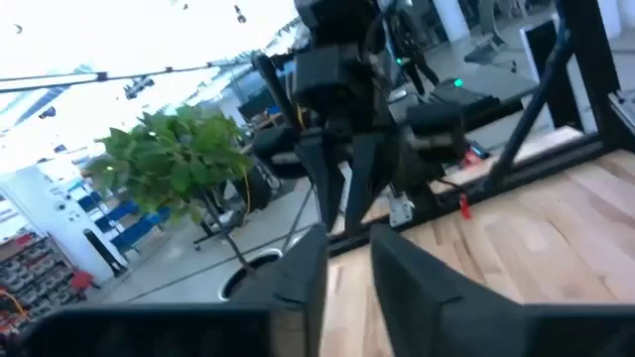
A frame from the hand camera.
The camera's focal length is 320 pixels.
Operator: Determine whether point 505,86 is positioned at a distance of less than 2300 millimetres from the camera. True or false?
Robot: True.
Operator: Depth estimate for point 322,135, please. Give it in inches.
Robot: Roughly 11.1 inches from the viewpoint.
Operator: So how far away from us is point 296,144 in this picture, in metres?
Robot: 0.295 metres or so.
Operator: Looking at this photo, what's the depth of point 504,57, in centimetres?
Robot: About 444.1 centimetres.
